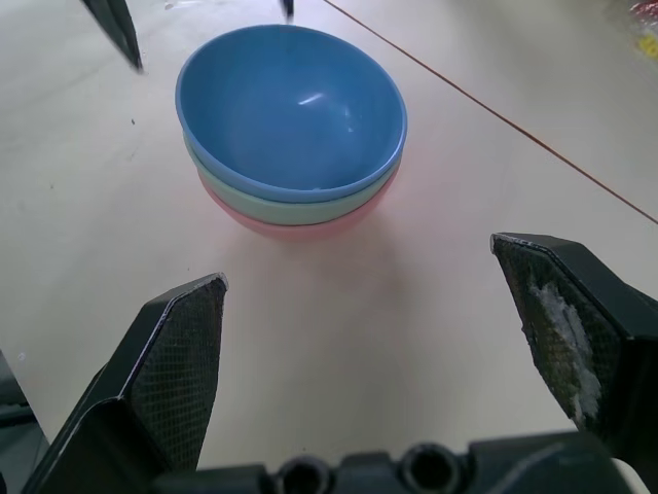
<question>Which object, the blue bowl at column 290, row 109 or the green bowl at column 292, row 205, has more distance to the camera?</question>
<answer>blue bowl</answer>
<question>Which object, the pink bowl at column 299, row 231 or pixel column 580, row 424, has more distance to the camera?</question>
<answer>pink bowl at column 299, row 231</answer>
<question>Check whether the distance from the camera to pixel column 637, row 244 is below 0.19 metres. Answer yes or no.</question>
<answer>no</answer>
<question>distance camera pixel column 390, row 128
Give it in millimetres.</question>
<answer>238</answer>
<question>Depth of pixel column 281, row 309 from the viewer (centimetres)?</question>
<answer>24.9</answer>
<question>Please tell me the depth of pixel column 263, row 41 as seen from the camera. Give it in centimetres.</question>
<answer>25.3</answer>
